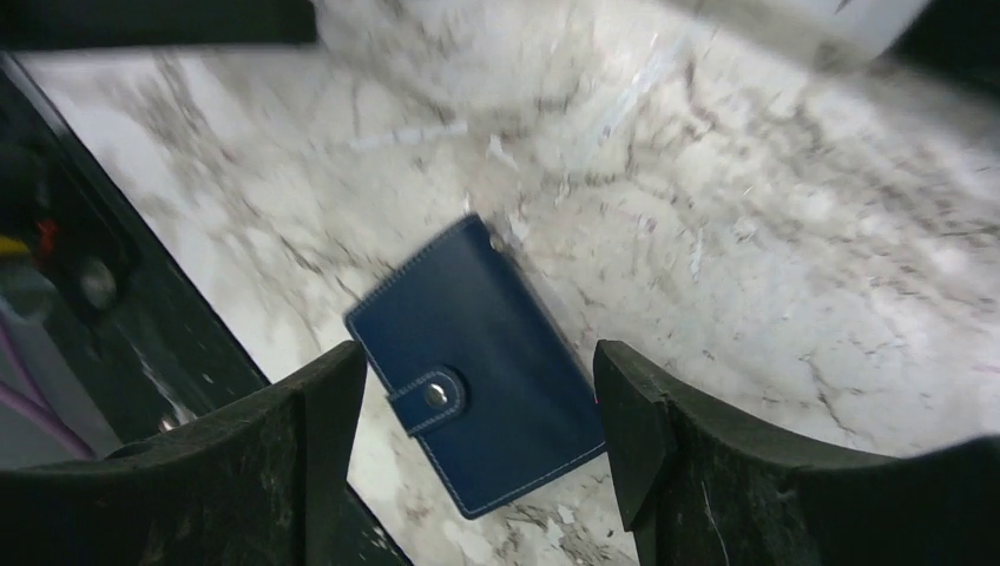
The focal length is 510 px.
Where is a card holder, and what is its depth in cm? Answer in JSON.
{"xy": [469, 356], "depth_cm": 20.1}
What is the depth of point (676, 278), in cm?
18.8
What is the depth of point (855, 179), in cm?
16.4
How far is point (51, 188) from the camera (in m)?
0.324
